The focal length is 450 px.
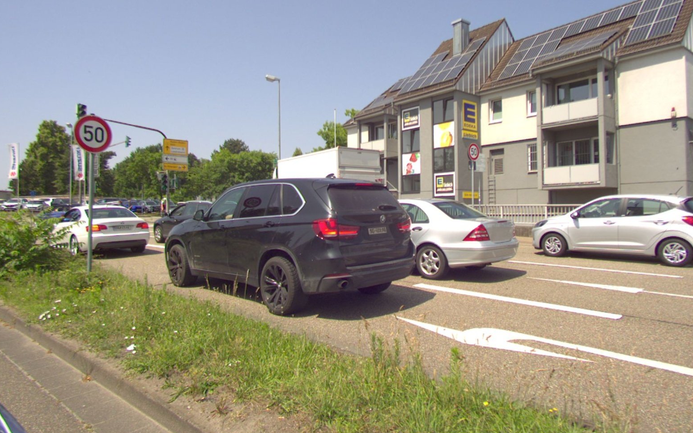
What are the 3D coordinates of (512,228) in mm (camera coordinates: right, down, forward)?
(2617, 181, 7015)

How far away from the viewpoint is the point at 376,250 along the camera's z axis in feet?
16.9

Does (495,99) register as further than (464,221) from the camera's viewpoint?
Yes

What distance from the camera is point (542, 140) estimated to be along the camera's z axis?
2299 centimetres

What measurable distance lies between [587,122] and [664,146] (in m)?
3.36

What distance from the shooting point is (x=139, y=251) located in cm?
1286

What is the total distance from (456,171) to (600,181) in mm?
7456

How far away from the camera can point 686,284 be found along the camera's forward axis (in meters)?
7.06

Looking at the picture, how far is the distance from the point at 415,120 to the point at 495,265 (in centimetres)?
2284

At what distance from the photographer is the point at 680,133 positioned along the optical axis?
63.8 feet

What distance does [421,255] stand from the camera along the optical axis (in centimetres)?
571

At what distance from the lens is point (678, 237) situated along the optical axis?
8873 millimetres

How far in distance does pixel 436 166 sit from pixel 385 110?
570cm

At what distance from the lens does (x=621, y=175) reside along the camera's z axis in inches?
839

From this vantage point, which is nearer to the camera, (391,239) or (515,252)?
(391,239)

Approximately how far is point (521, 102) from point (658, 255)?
17.8m

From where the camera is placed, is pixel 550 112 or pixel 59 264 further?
pixel 550 112

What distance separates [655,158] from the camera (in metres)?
20.2

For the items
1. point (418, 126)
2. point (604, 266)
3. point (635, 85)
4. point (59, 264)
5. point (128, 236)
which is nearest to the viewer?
point (59, 264)

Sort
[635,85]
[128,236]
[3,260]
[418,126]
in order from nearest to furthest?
1. [3,260]
2. [128,236]
3. [635,85]
4. [418,126]

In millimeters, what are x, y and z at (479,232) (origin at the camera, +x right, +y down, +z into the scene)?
(2163, 257, 7229)

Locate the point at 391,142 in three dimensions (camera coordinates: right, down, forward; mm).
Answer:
(3342, -5285, 32578)

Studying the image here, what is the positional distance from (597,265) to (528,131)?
56.8 ft
